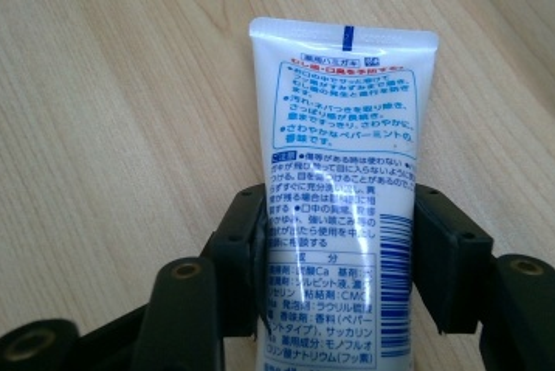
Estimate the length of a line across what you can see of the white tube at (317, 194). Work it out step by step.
True size ≈ 3.6 cm
Endpoints: (265, 194), (414, 194)
Apparent size = 414 - 265 = 149 px
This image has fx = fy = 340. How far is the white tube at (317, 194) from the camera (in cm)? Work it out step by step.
Depth = focal length * true size / apparent size = 340 * 3.6 / 149 = 8.2 cm
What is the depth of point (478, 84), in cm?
12.0
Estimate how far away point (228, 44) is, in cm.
12.1
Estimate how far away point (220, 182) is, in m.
0.113
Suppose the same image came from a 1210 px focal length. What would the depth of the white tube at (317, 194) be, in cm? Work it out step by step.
Depth = focal length * true size / apparent size = 1210 * 3.6 / 149 = 29.2 cm
